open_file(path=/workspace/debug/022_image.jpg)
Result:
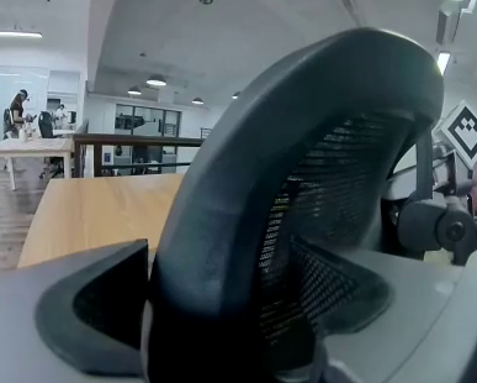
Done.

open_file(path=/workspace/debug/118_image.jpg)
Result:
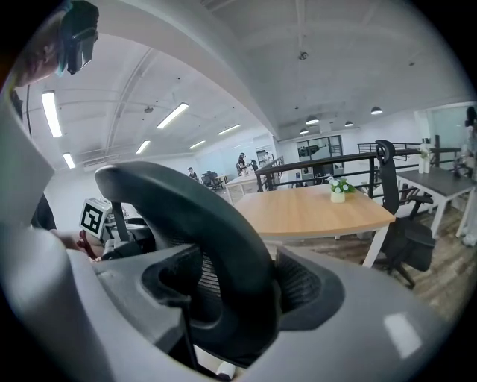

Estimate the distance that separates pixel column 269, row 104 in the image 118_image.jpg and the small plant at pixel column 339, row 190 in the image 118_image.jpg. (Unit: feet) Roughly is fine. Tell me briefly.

About 15 ft apart.

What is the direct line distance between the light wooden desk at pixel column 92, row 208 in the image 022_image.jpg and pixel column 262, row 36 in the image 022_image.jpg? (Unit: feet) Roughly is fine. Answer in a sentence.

My estimate is 15 ft.

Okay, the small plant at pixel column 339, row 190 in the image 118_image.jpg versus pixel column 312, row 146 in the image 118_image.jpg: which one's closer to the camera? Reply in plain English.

The small plant at pixel column 339, row 190 in the image 118_image.jpg.

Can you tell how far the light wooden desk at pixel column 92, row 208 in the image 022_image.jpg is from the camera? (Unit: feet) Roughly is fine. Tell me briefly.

Depth: 2 ft.

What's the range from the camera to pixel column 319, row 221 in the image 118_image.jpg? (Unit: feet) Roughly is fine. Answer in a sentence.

The camera is 2 ft from pixel column 319, row 221 in the image 118_image.jpg.

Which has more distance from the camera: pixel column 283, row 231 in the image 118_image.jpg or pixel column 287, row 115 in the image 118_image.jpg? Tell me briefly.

Probably pixel column 287, row 115 in the image 118_image.jpg.

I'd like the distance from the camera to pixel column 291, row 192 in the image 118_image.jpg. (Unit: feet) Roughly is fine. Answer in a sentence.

That's 4 ft.

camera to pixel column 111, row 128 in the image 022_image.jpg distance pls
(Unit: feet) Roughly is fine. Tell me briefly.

Looks like 18 ft.

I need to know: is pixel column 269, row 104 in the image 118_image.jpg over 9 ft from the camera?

yes

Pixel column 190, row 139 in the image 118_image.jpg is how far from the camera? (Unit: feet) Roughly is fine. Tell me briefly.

20 ft from the camera.

